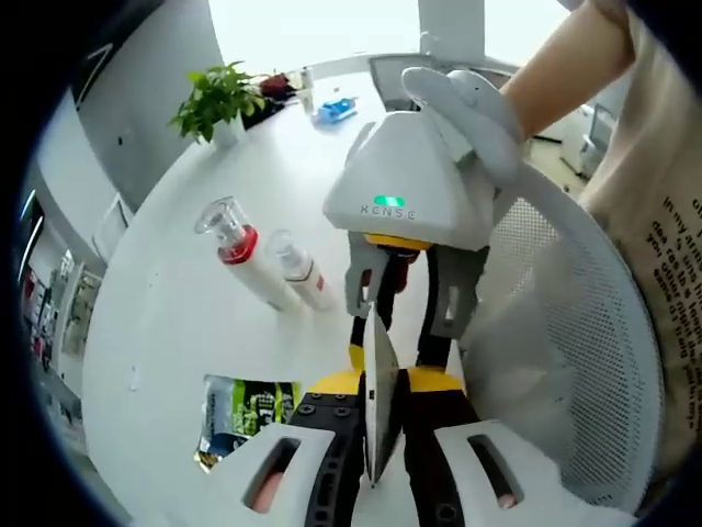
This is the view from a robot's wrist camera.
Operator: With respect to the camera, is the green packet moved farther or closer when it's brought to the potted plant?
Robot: Farther
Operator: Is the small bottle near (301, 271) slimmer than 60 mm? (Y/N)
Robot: Y
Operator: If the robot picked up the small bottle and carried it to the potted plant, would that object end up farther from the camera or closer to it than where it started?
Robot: Farther
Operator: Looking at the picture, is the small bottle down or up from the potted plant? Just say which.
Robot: Down
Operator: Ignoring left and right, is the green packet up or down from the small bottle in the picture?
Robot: Down
